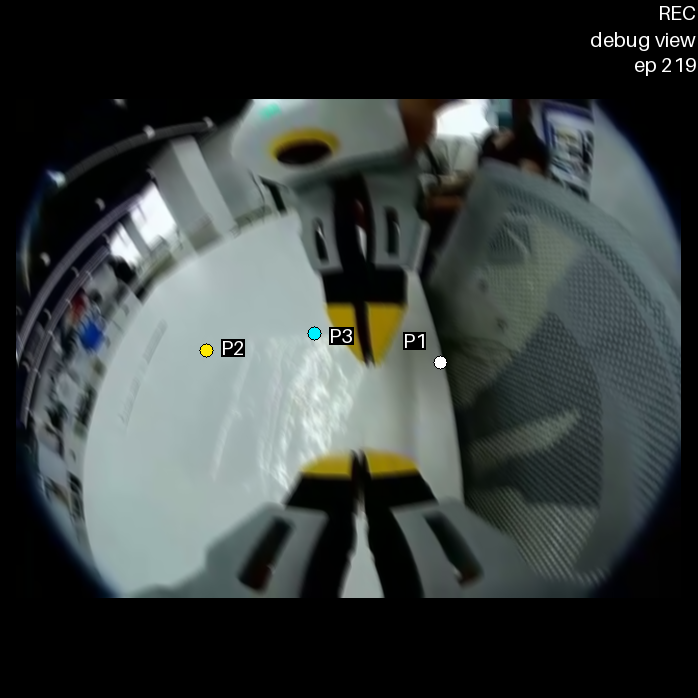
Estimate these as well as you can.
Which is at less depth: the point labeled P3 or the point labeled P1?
the point labeled P1
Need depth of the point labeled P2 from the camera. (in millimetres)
about 283 millimetres
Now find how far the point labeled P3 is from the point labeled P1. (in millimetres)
about 139 millimetres
